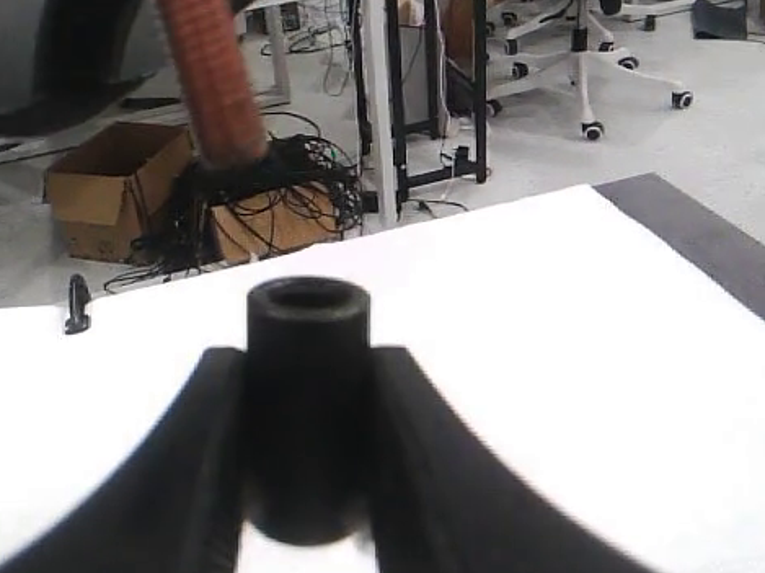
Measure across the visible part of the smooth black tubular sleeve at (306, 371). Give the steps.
Real size ≈ 3.6 cm
Edge pixels: (306, 276), (306, 546)
Apparent size = 546 - 276 = 270 px
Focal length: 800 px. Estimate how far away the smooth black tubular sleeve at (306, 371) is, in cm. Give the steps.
Distance = focal length * real size / apparent size = 800 * 3.6 / 270 = 10.7 cm
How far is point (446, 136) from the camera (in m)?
2.548
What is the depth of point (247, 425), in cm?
10.8
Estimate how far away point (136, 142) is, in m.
2.299
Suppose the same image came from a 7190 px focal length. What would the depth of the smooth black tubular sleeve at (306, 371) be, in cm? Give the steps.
Distance = focal length * real size / apparent size = 7190 * 3.6 / 270 = 95.9 cm
